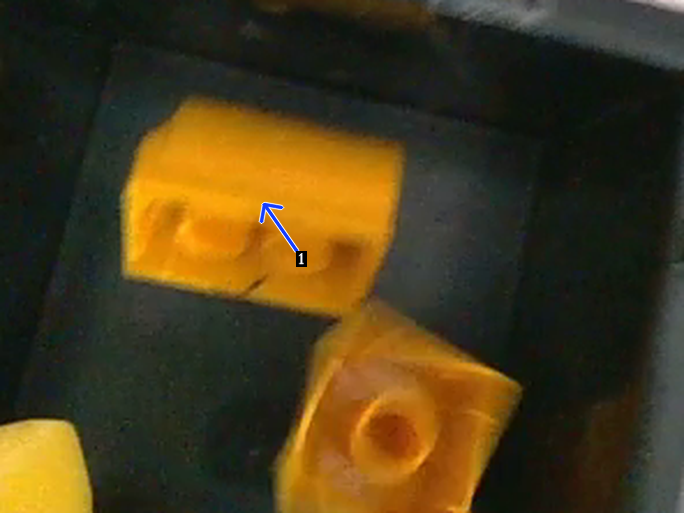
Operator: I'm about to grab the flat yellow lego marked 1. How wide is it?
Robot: Around 5 cm, I'd say.
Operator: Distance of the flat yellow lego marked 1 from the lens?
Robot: Depth: 17 cm.
